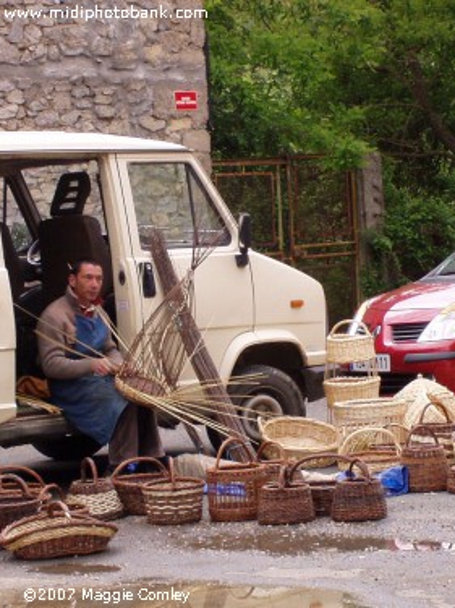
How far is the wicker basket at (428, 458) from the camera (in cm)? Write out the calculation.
Edges: (425, 426), (425, 492)
Actual size ≈ 38.5 cm
Apparent size = 492 - 426 = 66 px
Focal length ≈ 2640 px
Depth = focal length × actual size / apparent size = 2640 × 38.5 / 66 = 1540.0 cm
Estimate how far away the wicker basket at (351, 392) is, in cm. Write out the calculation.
Edges: (324, 394), (380, 382)
Actual size ≈ 39.4 cm
Apparent size = √((380 - 324)² + (394 - 382)²) = 57 px
Depth = focal length × actual size / apparent size = 2640 × 39.4 / 57 = 1824.8 cm
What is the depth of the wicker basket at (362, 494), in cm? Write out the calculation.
Edges: (357, 458), (357, 522)
Actual size ≈ 33.8 cm
Apparent size = 522 - 458 = 64 px
Depth = focal length × actual size / apparent size = 2640 × 33.8 / 64 = 1394.2 cm
